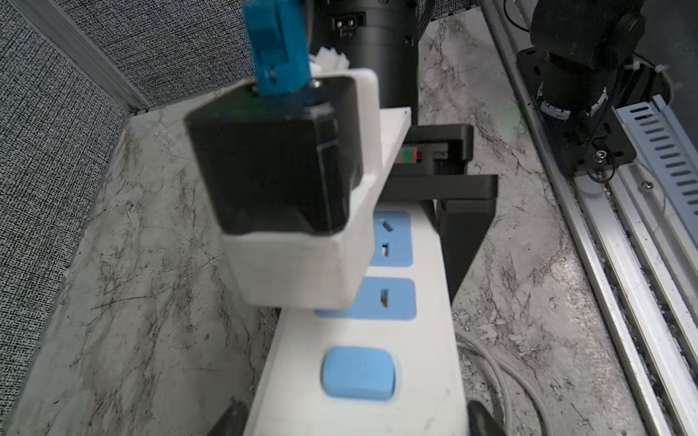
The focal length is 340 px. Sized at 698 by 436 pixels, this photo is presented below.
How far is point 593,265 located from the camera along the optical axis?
1.090 feet

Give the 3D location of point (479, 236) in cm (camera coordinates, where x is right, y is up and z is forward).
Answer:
(5.2, -0.7, 13.7)

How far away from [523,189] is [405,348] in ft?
1.138

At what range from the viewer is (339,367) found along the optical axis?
94 mm

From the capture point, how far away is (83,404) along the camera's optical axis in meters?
0.409

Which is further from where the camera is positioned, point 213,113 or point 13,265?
point 13,265

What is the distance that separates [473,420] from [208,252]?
0.443 metres

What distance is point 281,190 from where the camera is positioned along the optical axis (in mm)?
68

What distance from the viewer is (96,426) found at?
0.390 meters

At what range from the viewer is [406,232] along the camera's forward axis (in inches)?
5.30

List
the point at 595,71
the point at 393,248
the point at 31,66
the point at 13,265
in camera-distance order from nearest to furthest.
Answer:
1. the point at 393,248
2. the point at 595,71
3. the point at 13,265
4. the point at 31,66

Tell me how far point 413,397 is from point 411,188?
0.074 metres

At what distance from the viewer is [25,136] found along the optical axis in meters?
0.539

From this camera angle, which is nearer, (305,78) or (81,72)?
(305,78)

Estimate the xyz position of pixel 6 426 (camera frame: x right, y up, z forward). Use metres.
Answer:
(-0.441, -0.251, 0.433)

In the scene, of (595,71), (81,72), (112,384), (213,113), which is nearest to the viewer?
(213,113)

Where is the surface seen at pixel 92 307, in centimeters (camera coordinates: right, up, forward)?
(-36.0, -11.8, 47.7)

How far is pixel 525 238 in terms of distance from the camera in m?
0.362

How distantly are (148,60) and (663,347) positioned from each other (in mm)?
855

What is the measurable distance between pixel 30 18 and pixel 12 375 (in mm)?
527

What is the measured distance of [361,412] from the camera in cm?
8.7

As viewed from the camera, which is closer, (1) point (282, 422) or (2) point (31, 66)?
(1) point (282, 422)
